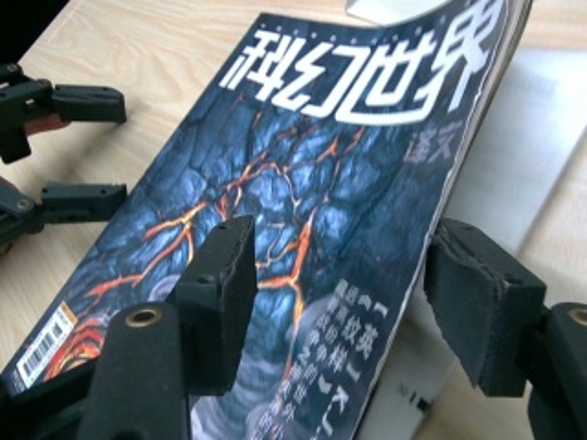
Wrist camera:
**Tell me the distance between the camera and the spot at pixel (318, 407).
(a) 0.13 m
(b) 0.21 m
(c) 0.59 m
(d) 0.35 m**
(a)

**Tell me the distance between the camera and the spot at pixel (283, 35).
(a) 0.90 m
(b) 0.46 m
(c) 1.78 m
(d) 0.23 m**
(d)

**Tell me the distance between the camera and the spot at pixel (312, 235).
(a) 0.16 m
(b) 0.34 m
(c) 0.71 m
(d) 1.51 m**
(a)

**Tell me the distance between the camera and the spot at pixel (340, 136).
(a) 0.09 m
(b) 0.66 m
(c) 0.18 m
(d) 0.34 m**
(c)

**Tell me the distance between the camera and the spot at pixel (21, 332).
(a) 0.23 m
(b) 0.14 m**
(a)

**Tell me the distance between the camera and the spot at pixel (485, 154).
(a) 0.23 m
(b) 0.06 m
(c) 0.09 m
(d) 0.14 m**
(d)

